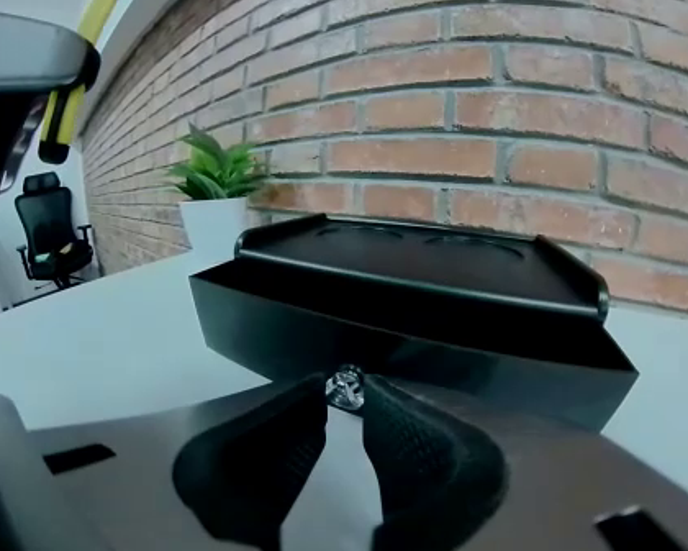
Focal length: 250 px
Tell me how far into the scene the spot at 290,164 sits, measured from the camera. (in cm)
39.6
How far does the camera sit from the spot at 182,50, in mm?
455
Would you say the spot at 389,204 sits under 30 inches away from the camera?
Yes.
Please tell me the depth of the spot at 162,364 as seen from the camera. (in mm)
176
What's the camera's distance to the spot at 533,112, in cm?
21.0
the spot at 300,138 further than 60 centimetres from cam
No.
